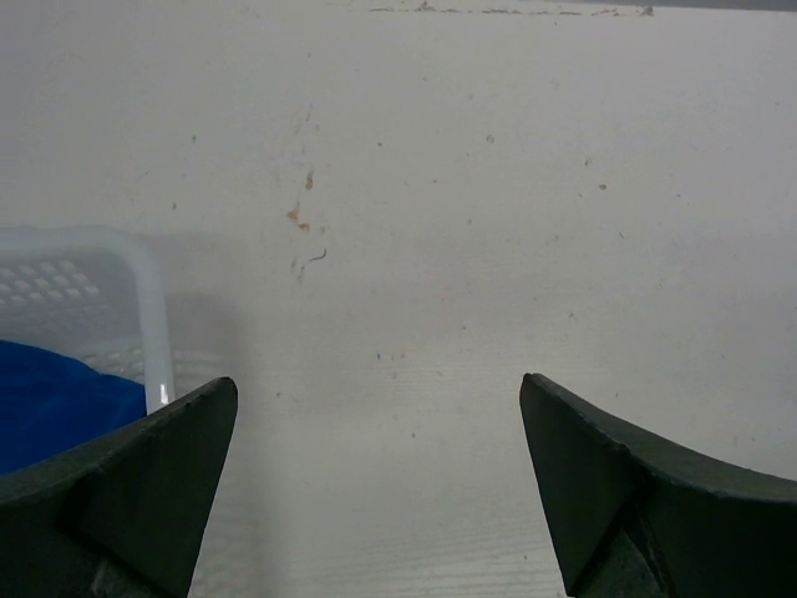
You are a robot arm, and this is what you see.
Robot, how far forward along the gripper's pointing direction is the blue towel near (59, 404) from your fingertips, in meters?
about 0.062 m
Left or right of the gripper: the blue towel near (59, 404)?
left
